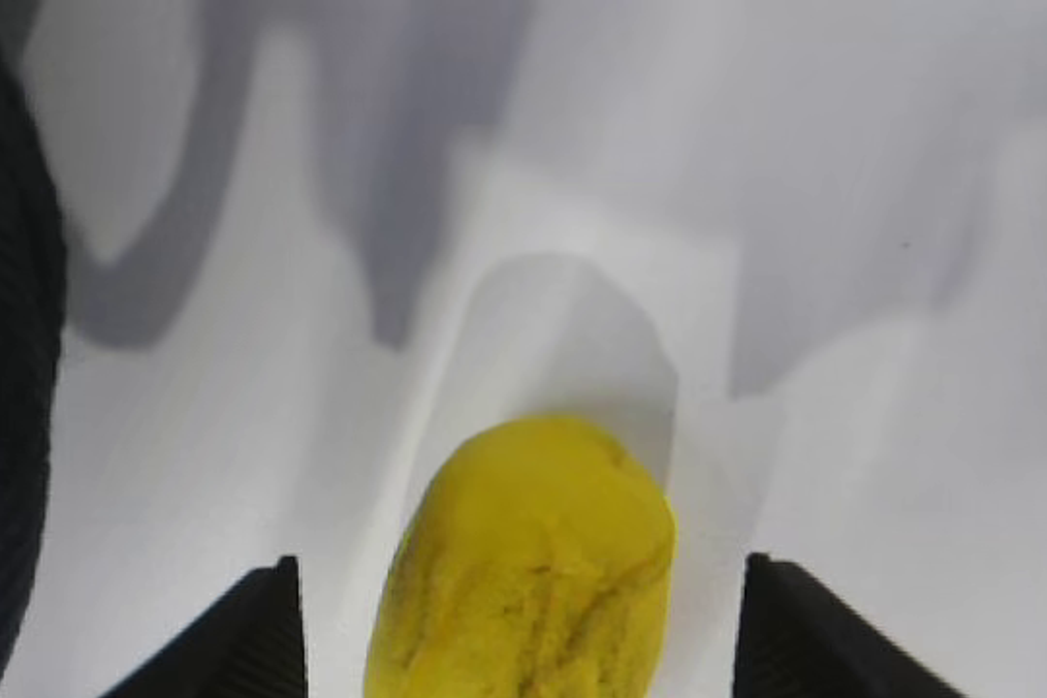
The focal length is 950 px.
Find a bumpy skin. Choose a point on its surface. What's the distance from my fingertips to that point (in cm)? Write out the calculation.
Where the fingertips would meet: at (514, 629), depth ~ 12.1 cm
Bumpy skin: at (522, 619), depth ~ 13.8 cm
Ahead = object depth - fingertip depth = 13.8 - 12.1 = 1.7 cm
Right of the fingertips ~ 0.1 cm
Down from the fingertips ~ 0.2 cm
Straight-line distance = sqrt(ahead**2 + right**2 + down**2) = sqrt(1.7**2 + 0.1**2 + 0.2**2) = 1.7 cm
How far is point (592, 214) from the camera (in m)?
0.167
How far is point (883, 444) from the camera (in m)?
0.165
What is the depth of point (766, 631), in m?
0.107
